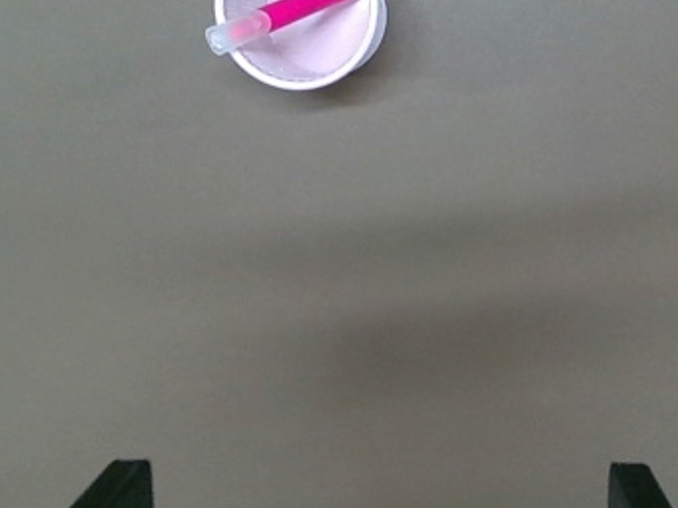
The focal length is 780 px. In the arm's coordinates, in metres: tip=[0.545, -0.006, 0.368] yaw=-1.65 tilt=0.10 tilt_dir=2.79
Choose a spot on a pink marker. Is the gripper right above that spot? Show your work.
Pink marker: pixel (234, 34)
Going straight down, the gripper lands at: (433, 176)
Gap right in the image ≈ -0.100 m
Gap up in the image ≈ 0.097 m
Image right, in the arm's axes = (cos(yaw), sin(yaw)) = (cos(-1.65), sin(-1.65)) = (-0.079, -0.997)
Image up, in the arm's axes = (-sin(yaw), cos(yaw)) = (0.997, -0.079)
Move = gap right · image right + gap up · image up = -0.100 · (-0.079, -0.997) + 0.097 · (0.997, -0.079) = (0.105, 0.092) m
Goal = tip + move = (0.545, -0.006) + (0.105, 0.092) = (0.650, 0.086) m
Length of the move = √(0.105² + 0.092²) = 0.140 m
Lined up (within 0.02 m)? 0.140 ≥ 0.02, so no
